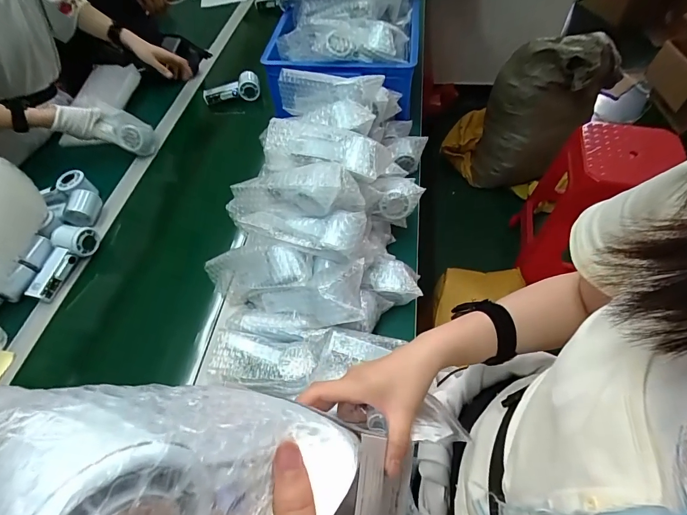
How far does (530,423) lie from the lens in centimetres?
28.2

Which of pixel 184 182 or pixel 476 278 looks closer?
pixel 184 182

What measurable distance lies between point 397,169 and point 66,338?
0.779 metres

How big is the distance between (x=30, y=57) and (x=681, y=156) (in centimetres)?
167.7

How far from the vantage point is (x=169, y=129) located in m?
0.976

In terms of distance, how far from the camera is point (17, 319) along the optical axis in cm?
66.9

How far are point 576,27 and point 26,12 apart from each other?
90.15 inches

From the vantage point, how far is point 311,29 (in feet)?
2.832

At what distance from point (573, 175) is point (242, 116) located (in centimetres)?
97.0

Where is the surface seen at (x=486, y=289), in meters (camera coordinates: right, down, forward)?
(0.536, 0.121, 1.394)

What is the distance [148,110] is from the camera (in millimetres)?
1185

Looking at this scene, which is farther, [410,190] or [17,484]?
[410,190]

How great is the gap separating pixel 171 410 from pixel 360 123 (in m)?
0.559

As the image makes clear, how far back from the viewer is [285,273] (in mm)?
548

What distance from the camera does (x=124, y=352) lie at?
2.899ft

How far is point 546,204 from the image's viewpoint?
157.1cm

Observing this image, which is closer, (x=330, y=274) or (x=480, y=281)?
(x=330, y=274)

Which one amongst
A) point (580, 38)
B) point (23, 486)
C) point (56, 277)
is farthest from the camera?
point (580, 38)

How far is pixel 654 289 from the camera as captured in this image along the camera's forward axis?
175 mm

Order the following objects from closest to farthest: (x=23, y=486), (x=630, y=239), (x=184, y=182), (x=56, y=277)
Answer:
(x=23, y=486), (x=630, y=239), (x=56, y=277), (x=184, y=182)

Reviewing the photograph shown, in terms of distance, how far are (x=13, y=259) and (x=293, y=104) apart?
58.3cm

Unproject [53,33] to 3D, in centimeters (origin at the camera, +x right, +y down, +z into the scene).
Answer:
(-72.4, -55.9, 94.0)

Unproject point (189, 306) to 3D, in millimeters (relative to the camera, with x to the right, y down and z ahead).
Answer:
(-408, 131, 998)
